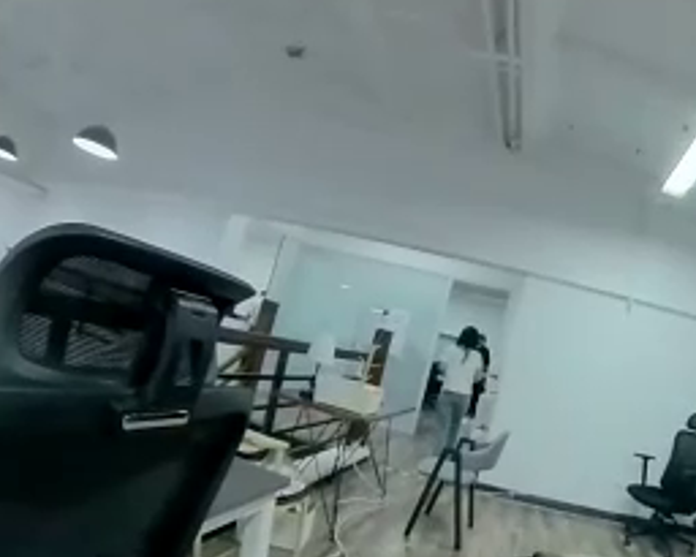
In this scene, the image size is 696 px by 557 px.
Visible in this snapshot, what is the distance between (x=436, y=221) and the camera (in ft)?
12.76

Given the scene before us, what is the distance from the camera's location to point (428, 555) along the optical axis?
6.556ft

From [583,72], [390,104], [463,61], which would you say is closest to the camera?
[583,72]

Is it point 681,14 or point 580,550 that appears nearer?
point 681,14

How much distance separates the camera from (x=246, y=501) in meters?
0.86

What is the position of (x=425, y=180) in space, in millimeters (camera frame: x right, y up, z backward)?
(704, 960, -4006)

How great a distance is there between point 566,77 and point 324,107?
8.458ft

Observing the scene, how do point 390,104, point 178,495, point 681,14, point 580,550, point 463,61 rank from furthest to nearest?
point 390,104 > point 463,61 > point 580,550 > point 681,14 > point 178,495

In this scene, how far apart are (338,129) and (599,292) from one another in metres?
3.09

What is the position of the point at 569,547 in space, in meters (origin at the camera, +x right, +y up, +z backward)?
(1.388, -1.892, -2.162)

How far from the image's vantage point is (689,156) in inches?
78.35

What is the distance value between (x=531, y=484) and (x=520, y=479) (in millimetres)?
112

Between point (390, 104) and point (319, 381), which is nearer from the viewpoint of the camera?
point (319, 381)

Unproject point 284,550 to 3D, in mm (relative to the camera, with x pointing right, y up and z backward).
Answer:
(-415, -1312, -1902)

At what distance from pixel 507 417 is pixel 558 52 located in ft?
9.85

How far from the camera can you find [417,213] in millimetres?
3973

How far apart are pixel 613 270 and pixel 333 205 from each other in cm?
277.8

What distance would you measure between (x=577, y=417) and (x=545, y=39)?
119.58 inches

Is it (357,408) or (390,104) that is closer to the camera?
(357,408)

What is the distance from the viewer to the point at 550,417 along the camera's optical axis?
10.214ft

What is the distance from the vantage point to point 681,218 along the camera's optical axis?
298.5cm

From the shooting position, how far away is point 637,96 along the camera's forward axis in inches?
95.99

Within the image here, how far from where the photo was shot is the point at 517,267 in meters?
3.50
